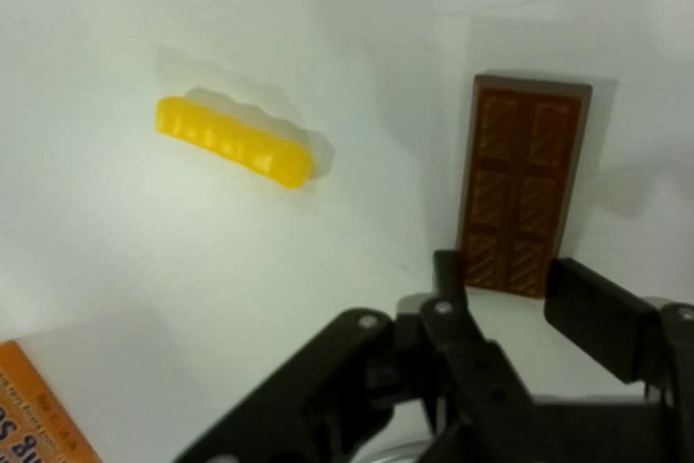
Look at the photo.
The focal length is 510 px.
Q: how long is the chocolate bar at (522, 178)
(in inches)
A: 2.5 in
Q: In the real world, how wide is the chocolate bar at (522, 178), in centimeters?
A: 3.0 cm
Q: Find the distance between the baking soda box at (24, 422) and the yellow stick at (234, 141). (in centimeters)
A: 17.7 cm
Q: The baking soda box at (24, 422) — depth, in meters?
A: 0.232 m
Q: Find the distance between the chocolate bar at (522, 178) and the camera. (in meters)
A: 0.148 m
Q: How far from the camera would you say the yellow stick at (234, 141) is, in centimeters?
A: 16.9 cm
